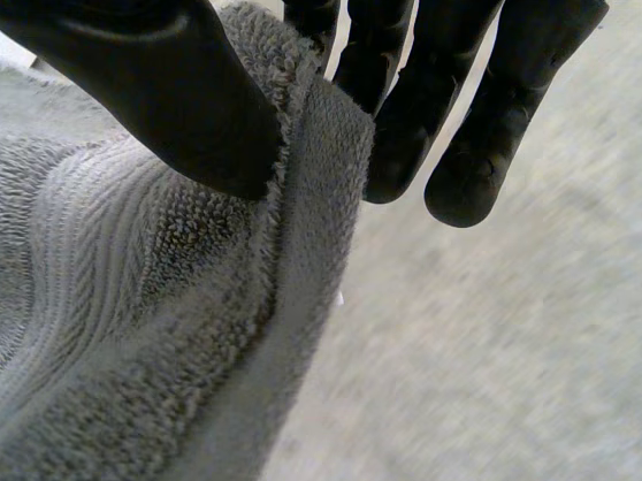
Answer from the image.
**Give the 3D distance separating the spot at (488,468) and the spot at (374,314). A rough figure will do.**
About 229 millimeters, straight-line.

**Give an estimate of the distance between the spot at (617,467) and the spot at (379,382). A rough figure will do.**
It comes to 281 millimeters.

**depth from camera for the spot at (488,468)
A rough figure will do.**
Roughly 555 millimeters from the viewpoint.

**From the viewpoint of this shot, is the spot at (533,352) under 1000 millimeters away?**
yes

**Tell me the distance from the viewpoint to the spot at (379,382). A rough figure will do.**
Maybe 601 millimeters.

